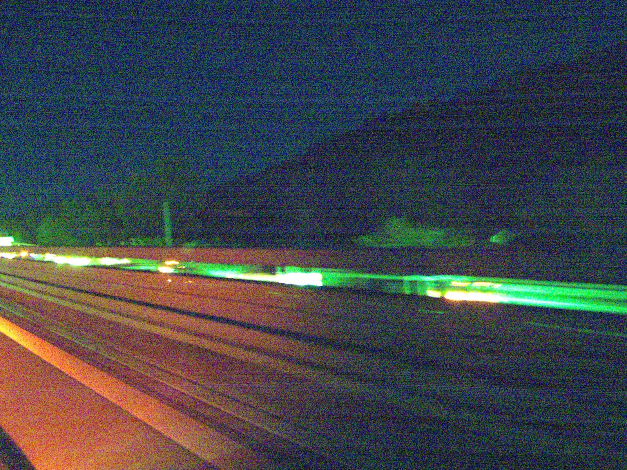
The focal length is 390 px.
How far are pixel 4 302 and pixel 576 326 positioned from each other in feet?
39.9

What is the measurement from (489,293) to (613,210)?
42954 mm

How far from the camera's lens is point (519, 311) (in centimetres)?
213

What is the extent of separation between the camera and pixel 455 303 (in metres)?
2.29

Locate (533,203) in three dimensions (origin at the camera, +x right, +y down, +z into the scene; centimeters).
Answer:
(4189, -595, 7605)

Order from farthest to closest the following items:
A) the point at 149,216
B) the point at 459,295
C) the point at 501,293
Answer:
the point at 149,216 > the point at 459,295 > the point at 501,293

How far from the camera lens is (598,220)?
37889mm

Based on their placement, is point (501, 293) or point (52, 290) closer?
point (501, 293)

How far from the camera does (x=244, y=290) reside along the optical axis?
2255cm

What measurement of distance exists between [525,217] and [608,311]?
267 ft

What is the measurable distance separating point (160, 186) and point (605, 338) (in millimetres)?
82733

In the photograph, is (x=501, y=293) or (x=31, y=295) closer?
(x=501, y=293)

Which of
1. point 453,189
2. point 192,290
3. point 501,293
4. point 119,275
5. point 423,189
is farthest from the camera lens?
point 453,189

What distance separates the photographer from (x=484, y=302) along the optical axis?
220 cm

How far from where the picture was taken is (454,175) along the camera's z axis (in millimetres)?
40698

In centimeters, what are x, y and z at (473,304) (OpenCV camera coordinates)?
(89, 38, 221)

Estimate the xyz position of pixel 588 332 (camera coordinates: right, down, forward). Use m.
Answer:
(1.30, 0.45, 1.90)

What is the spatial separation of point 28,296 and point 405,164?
38592 millimetres

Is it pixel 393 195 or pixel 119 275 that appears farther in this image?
pixel 393 195

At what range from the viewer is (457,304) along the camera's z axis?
89.3 inches

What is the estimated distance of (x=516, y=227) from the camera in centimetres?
7275

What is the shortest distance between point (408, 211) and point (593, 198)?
18.4 metres

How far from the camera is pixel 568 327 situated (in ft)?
6.47
